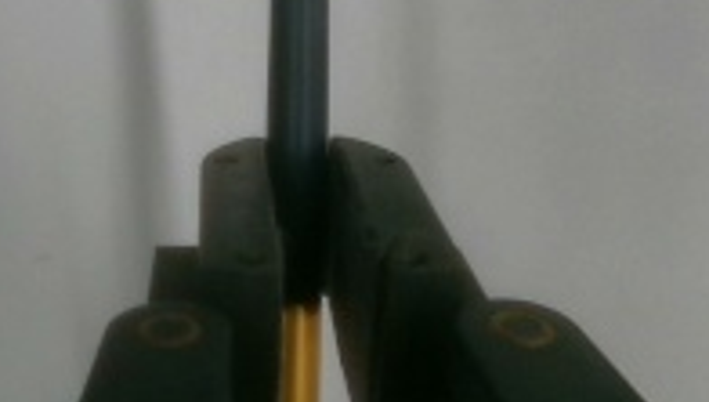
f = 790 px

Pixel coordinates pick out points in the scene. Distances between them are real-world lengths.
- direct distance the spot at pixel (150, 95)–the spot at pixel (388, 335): 10.5cm
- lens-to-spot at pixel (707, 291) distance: 20.4cm
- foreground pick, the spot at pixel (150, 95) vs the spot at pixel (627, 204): the spot at pixel (150, 95)
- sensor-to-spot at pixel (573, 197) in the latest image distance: 19.2cm
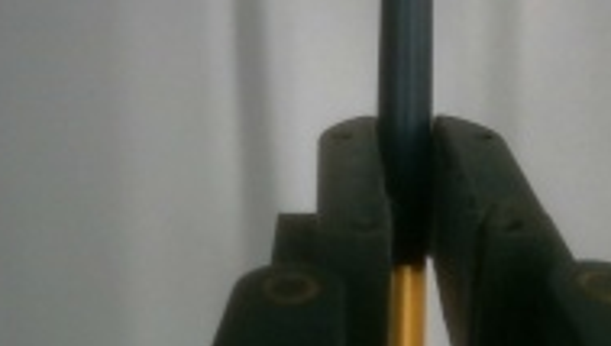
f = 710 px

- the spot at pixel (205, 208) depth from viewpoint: 16.9cm
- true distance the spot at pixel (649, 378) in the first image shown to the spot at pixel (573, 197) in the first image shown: 4.7cm
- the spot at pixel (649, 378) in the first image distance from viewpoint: 20.1cm
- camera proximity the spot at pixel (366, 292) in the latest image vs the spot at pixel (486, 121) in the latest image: the spot at pixel (366, 292) in the latest image
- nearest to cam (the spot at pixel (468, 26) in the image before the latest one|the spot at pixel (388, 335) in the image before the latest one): the spot at pixel (388, 335) in the image before the latest one
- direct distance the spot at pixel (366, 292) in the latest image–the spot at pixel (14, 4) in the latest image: 12.7cm
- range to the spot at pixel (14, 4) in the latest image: 16.2cm
